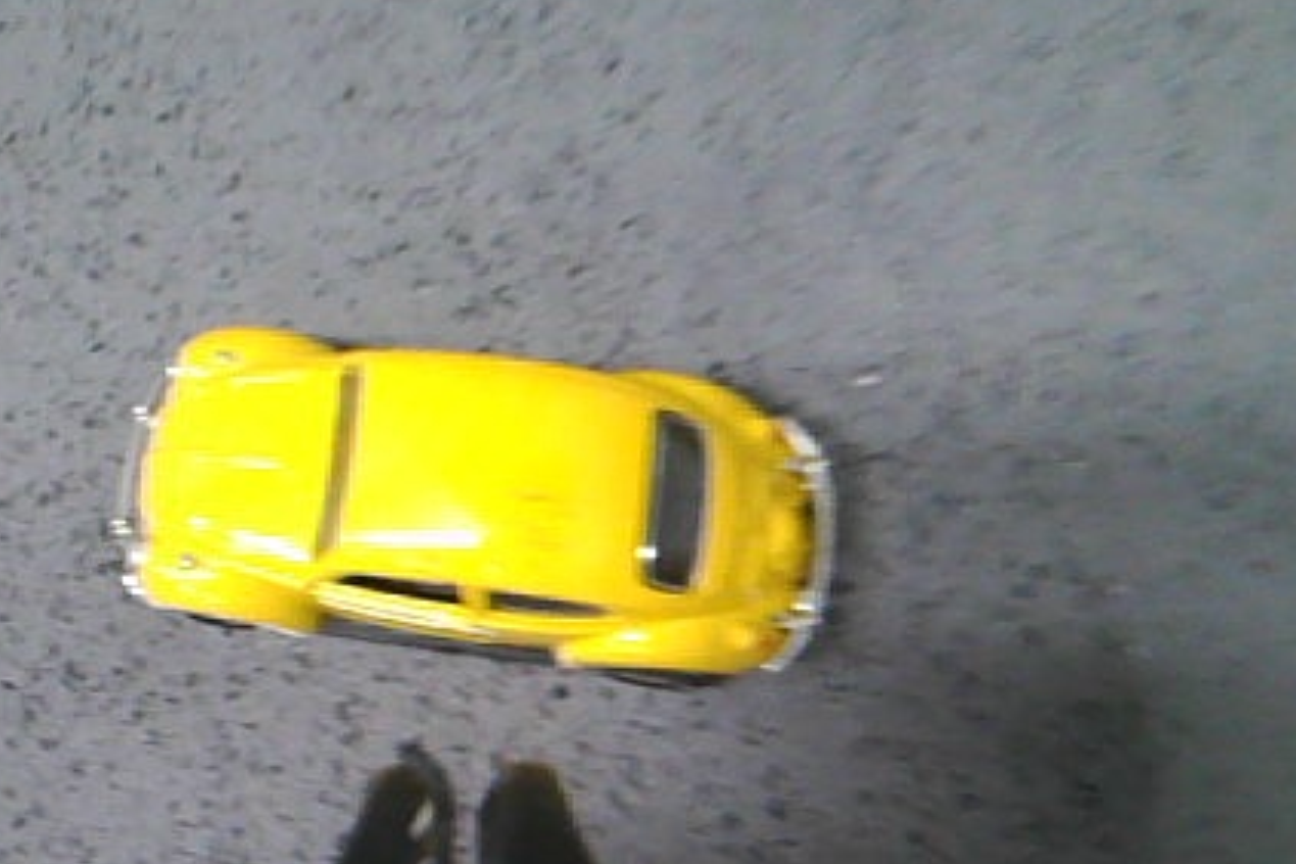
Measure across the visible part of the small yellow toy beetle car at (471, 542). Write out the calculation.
True span ≈ 4.5 cm
Endpoints: (457, 646), (497, 358)
Apparent span = √((497 − 457)² + (646 − 358)²) = 291 px
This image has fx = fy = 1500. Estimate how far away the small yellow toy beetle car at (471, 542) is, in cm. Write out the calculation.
Depth = focal length × true span / apparent span = 1500 × 4.5 / 291 = 23.2 cm
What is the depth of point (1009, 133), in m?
0.258
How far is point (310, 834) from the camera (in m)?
0.241
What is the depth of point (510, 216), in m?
0.265
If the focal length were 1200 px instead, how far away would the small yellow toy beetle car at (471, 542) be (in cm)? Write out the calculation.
Depth = focal length × true span / apparent span = 1200 × 4.5 / 291 = 18.6 cm
